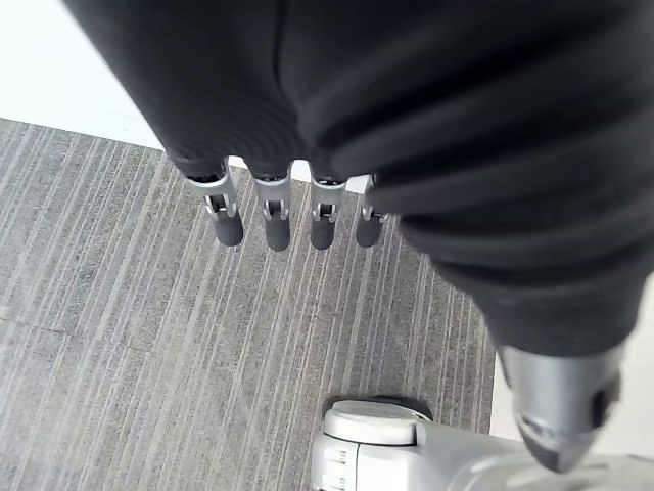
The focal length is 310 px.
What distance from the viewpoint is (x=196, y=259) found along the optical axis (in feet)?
1.931

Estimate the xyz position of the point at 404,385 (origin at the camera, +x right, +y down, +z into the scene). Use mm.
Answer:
(120, 232, 550)

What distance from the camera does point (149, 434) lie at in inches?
20.41

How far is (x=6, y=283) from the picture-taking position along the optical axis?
56.3 cm

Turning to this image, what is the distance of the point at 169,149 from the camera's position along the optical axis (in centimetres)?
9.0

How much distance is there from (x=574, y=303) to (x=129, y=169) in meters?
0.755

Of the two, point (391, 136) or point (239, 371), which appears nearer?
point (391, 136)

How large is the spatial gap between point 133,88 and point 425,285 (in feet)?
1.875

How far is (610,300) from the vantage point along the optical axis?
2.64 inches

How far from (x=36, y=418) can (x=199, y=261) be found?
1.214 feet

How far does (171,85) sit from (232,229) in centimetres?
10.9

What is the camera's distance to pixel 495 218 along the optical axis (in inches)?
2.40

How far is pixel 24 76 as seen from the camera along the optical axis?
49.6 cm

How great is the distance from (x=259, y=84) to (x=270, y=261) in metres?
0.546

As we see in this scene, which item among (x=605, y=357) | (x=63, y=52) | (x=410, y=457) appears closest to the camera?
(x=605, y=357)

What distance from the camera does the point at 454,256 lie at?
68mm

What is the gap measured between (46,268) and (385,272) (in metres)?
0.633

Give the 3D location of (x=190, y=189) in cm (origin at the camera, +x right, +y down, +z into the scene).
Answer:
(-29.3, -12.9, 62.2)

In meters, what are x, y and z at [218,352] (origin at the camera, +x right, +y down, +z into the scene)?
(-0.211, 0.175, 0.552)

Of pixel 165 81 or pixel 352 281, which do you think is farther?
pixel 352 281

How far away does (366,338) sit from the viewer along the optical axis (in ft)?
1.856

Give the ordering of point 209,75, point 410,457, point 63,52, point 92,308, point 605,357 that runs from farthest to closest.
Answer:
point 92,308
point 63,52
point 410,457
point 605,357
point 209,75

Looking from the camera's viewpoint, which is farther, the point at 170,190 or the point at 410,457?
the point at 170,190
